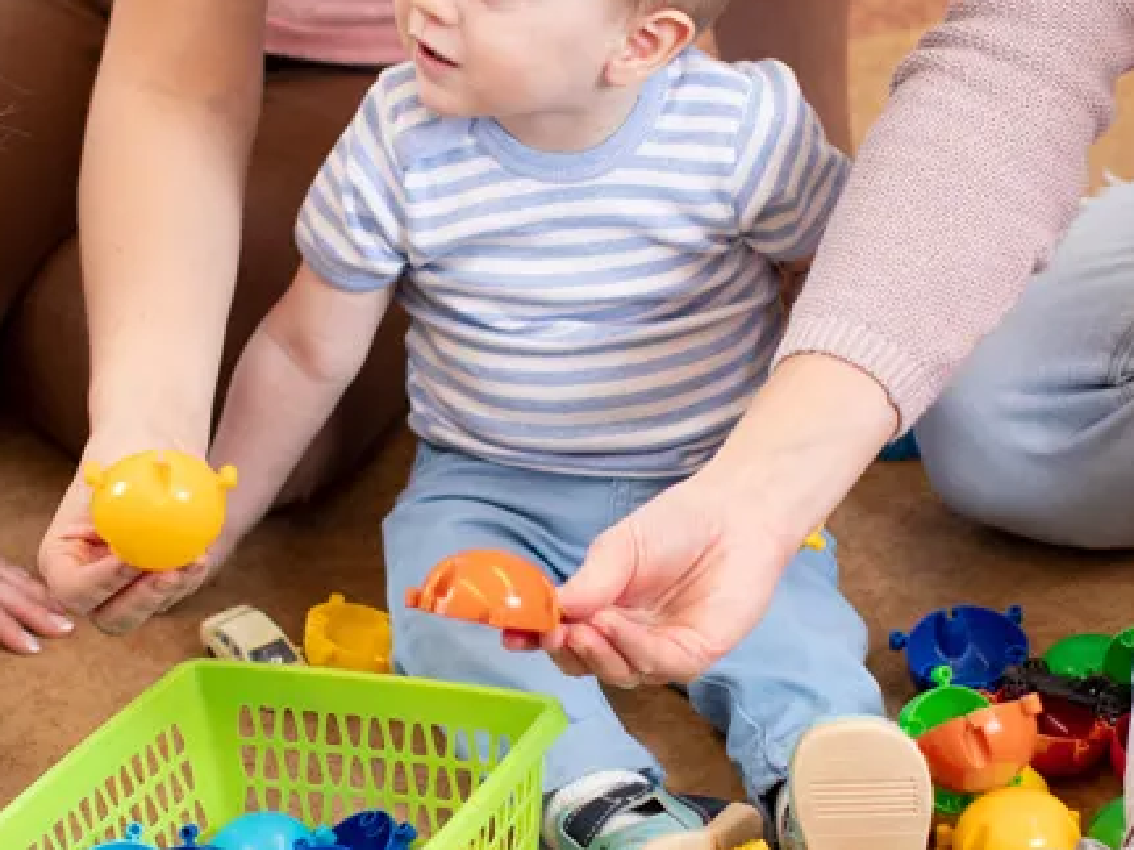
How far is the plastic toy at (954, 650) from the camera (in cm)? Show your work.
Endpoints: (890, 646), (1029, 642)
Real size ≈ 7.4 cm
Apparent size = sqrt((1029 - 890)^2 + (646 - 642)^2) = 139 px
Focal length ≈ 3450 px
Distance from the camera = focal length * real size / apparent size = 3450 * 7.4 / 139 = 183.7 cm
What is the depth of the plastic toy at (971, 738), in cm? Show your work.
Endpoints: (920, 750), (1040, 706)
Real size ≈ 6.3 cm
Apparent size = sqrt((1040 - 920)^2 + (750 - 706)^2) = 128 px
Distance from the camera = focal length * real size / apparent size = 3450 * 6.3 / 128 = 169.8 cm
